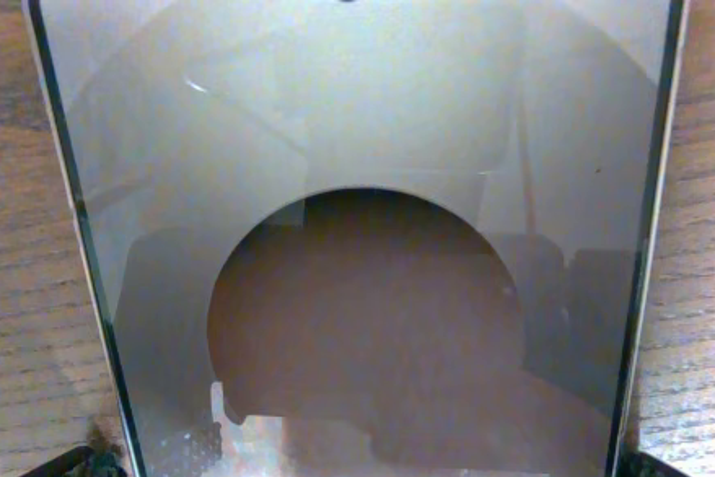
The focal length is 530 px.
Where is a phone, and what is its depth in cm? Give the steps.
Pixel: (360, 245)
Edges: (92, 292), (644, 292)
Size in pixels = 644 - 92 = 552 px
Real size: about 7.7 cm
Distance = focal length * real size / size in pixels = 530 * 7.7 / 552 = 7.4 cm
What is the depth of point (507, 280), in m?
0.07
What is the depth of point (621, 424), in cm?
8.2
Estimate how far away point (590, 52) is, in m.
0.06
